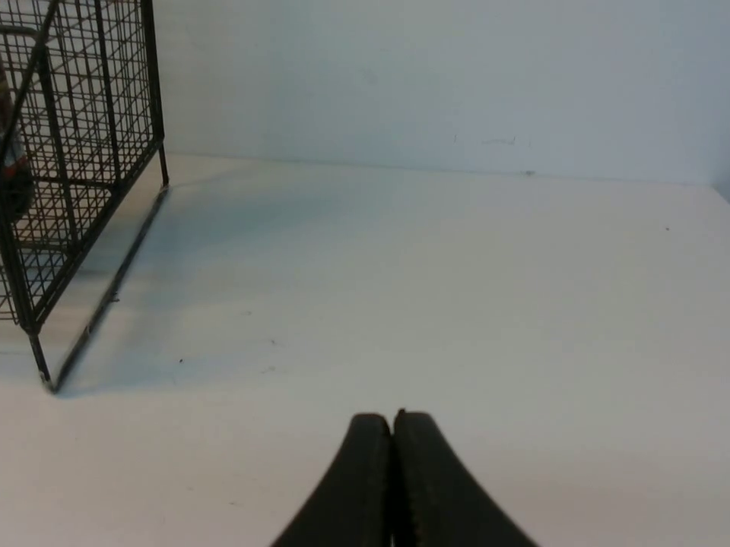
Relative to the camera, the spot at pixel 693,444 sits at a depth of 35.0cm.
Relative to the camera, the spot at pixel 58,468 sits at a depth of 32.0cm.
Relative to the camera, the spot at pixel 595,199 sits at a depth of 57.8cm.
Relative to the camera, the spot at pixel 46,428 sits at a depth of 34.0cm.
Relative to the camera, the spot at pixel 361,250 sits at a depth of 49.5cm.
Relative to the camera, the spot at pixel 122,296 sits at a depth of 43.5cm.
